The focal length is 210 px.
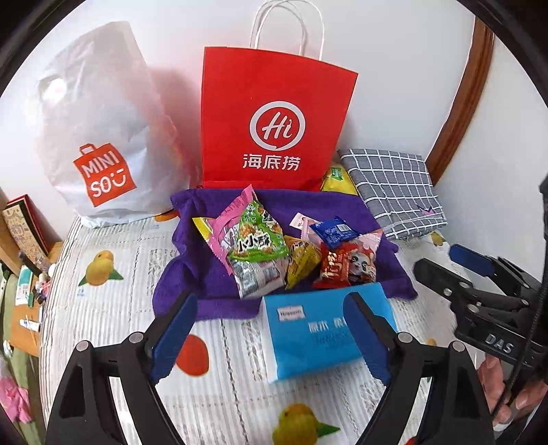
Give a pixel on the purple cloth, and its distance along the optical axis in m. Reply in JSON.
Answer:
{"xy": [212, 274], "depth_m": 0.275}

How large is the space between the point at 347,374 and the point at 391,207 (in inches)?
13.74

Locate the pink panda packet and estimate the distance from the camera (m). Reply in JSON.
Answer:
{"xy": [363, 260], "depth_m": 0.282}

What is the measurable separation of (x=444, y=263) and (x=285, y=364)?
18.05 inches

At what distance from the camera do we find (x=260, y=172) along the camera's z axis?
0.346m

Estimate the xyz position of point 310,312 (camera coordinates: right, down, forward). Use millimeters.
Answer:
(41, 76, 202)

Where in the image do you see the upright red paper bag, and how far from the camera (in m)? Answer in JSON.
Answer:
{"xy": [274, 116], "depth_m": 0.270}

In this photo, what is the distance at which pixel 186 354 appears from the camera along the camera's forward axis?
20.1 centimetres

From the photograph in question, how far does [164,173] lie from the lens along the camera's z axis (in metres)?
0.280

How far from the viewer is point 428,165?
0.528 meters

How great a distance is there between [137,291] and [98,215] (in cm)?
16.2

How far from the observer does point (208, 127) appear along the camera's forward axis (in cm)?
26.4

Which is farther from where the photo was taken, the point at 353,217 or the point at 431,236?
the point at 431,236

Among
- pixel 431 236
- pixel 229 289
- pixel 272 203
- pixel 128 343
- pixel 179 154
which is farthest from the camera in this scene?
pixel 431 236

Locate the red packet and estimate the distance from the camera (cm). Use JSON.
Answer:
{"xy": [337, 269], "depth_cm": 27.5}

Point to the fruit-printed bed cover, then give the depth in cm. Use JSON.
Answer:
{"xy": [113, 308], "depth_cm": 21.3}

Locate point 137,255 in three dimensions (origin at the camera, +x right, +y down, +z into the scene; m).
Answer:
(-0.200, 0.027, 0.274)

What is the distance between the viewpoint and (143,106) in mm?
191

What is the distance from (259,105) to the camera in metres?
0.253

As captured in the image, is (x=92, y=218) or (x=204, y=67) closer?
(x=204, y=67)

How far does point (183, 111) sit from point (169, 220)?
0.677 feet

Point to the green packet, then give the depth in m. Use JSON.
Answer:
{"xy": [257, 246], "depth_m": 0.236}

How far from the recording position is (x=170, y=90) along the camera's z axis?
27.5 cm
